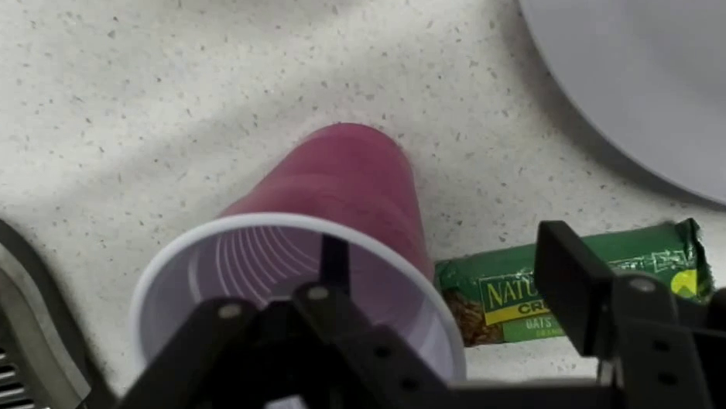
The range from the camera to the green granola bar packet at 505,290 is 25.5 centimeters.
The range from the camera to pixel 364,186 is 17.4 centimeters.
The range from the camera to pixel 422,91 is 23.5 centimeters.
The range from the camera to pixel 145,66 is 24.3 centimeters.
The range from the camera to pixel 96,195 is 27.5 centimeters.
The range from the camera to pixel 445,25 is 22.3 centimeters.
